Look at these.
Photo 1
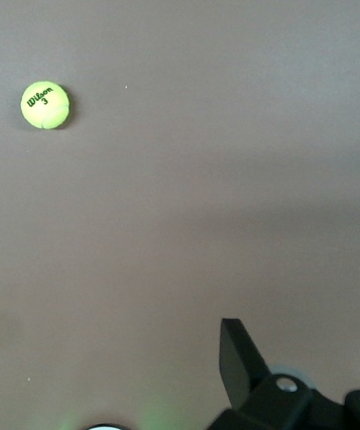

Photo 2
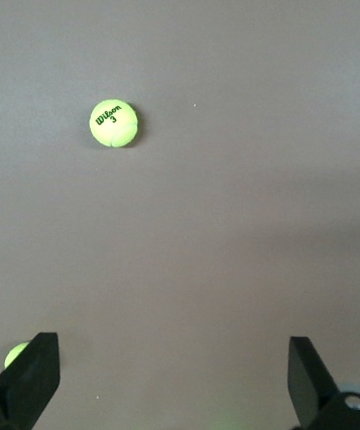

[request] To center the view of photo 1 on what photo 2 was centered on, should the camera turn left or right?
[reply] Left.
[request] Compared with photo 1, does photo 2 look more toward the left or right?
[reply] Left.
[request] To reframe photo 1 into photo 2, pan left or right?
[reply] Left.
